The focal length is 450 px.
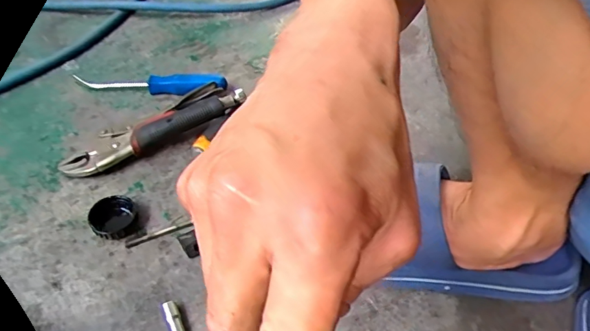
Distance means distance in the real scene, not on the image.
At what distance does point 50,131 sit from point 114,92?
0.305ft

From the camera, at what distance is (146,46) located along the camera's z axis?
664mm

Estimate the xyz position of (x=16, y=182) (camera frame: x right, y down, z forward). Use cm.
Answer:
(-29.6, 1.8, 48.2)

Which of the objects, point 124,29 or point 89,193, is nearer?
point 89,193

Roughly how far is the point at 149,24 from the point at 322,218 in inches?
26.19

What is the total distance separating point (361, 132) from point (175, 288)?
1.047ft

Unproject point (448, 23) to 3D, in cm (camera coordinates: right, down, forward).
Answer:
(7.0, -6.5, 20.6)

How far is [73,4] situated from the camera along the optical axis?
692mm

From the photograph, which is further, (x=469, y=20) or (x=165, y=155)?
(x=165, y=155)

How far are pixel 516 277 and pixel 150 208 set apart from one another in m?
0.360

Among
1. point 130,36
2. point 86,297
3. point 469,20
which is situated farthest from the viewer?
point 130,36

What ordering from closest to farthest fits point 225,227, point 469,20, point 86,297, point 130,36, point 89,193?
1. point 225,227
2. point 469,20
3. point 86,297
4. point 89,193
5. point 130,36

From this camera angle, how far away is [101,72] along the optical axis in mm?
614

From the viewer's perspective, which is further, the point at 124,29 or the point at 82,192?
the point at 124,29

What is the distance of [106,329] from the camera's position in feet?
1.268

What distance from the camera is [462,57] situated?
22.2 centimetres

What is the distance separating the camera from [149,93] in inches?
23.25

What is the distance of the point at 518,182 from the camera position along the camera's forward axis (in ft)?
1.026

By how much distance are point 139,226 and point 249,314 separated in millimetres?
340

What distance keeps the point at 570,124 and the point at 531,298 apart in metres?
0.287

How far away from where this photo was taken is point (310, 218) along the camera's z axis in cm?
12.5

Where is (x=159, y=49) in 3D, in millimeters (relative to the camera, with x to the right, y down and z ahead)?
(-198, -169, 660)

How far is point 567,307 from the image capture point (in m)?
0.418
